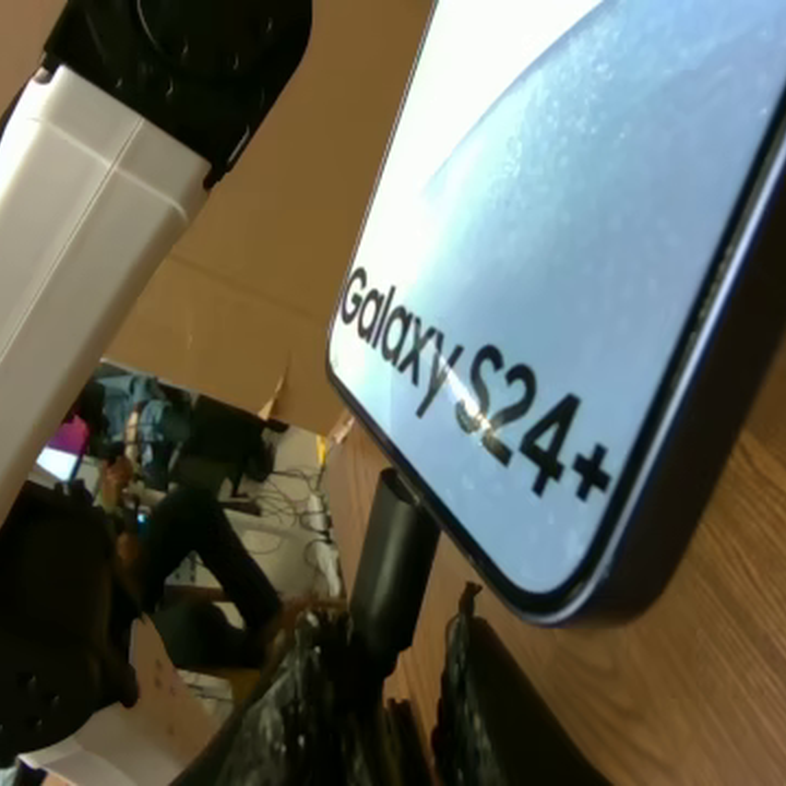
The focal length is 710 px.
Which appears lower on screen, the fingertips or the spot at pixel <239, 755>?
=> The spot at pixel <239, 755>.
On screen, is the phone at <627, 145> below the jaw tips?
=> No.
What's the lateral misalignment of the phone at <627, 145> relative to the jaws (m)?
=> Right 0.018 m.
